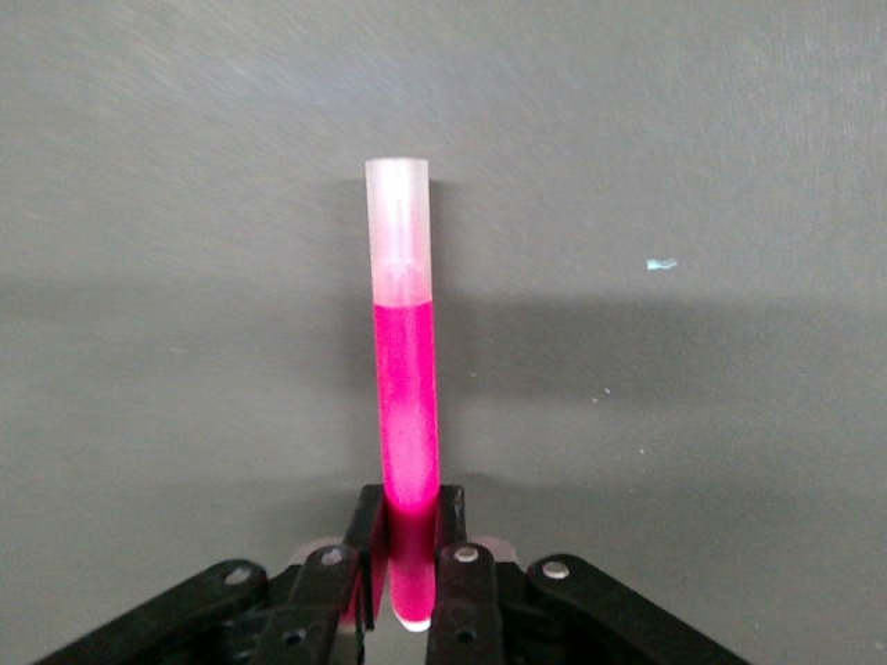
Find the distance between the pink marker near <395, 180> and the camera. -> I'd estimate 13 cm.
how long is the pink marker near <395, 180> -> 13 cm end to end.
